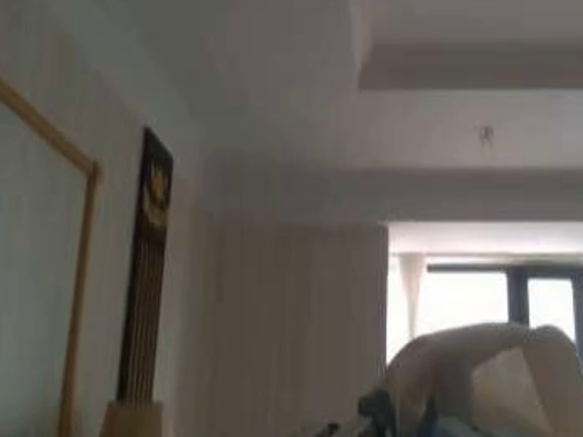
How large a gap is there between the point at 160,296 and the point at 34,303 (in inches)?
36.40

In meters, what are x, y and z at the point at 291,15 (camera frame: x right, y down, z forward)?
(0.009, -0.641, 2.334)

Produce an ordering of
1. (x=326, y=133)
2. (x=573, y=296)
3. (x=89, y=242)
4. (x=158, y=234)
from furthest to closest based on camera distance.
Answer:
(x=573, y=296), (x=326, y=133), (x=158, y=234), (x=89, y=242)

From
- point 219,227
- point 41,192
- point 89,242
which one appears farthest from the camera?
point 219,227

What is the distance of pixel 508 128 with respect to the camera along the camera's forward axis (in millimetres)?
2914

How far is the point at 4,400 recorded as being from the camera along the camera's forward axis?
1784 mm

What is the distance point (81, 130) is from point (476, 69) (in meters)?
1.759

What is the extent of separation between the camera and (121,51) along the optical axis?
7.983ft

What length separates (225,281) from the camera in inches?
146.09

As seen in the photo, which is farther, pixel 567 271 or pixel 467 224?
pixel 567 271

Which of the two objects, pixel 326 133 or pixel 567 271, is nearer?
pixel 326 133

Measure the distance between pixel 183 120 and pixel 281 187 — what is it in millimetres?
856

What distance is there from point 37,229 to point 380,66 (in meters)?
1.592

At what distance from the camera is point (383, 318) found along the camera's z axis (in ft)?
11.748

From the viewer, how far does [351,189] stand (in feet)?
11.932

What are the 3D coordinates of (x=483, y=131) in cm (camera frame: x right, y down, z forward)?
(109.0, -37.1, 299.0)

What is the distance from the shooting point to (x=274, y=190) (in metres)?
3.718

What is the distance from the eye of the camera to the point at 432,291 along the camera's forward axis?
15.214ft

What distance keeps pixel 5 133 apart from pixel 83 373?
0.756 m

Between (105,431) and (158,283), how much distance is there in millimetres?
774

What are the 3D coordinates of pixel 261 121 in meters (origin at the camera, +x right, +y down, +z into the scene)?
(-0.158, -0.412, 3.161)

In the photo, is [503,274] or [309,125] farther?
[503,274]

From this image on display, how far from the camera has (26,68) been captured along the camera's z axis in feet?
6.173
